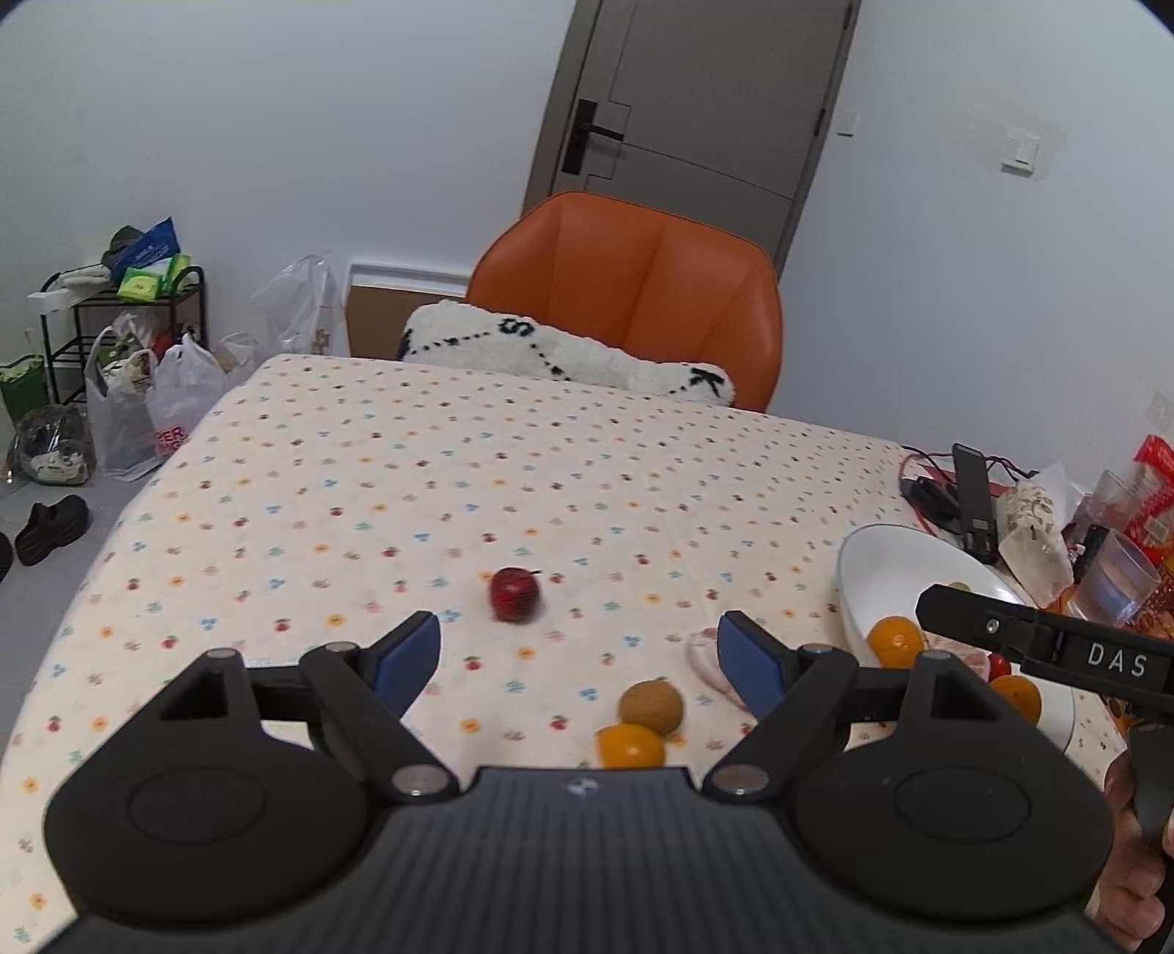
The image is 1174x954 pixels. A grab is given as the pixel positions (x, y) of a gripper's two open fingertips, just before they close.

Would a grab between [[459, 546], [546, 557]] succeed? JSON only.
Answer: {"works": false, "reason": "misses"}

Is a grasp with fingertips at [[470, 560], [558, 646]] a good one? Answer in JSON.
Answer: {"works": true}

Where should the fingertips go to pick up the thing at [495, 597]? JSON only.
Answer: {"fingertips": [[464, 597], [559, 604]]}

